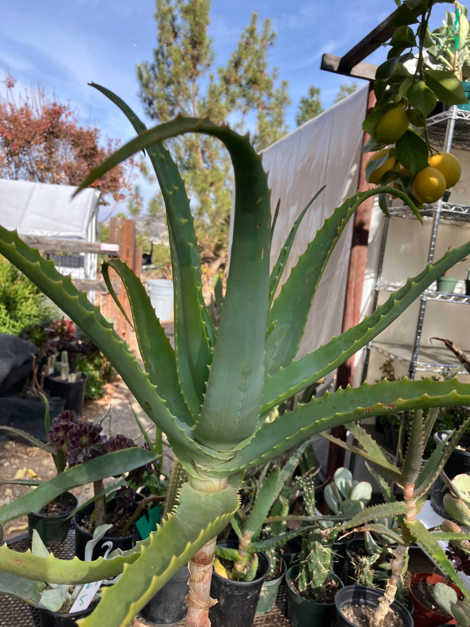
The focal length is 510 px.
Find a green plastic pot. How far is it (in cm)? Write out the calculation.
Location: (52, 523)
Endpoints: (30, 538), (76, 499)
Size in the image = √((76 − 30)² + (538 − 499)²) = 60 px
True size ≈ 16.5 cm
Depth = focal length × true size ÷ size in the image = 510 × 16.5 ÷ 60 = 140.2 cm
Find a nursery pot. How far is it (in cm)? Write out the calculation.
Location: (106, 538)
Endpoints: (75, 538), (134, 530)
Size in the image = √((134 − 75)² + (538 − 530)²) = 60 px
True size ≈ 15.6 cm
Depth = focal length × true size ÷ size in the image = 510 × 15.6 ÷ 60 = 132.6 cm
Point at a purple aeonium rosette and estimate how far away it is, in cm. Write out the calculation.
Location: (85, 442)
Endpoints: (67, 460), (102, 427)
Size in the image = √((102 − 67)² + (460 − 427)²) = 48 px
True size ≈ 12.4 cm
Depth = focal length × true size ÷ size in the image = 510 × 12.4 ÷ 48 = 131.8 cm
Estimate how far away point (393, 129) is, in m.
0.995
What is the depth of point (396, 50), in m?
1.007
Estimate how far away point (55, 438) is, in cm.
131.8
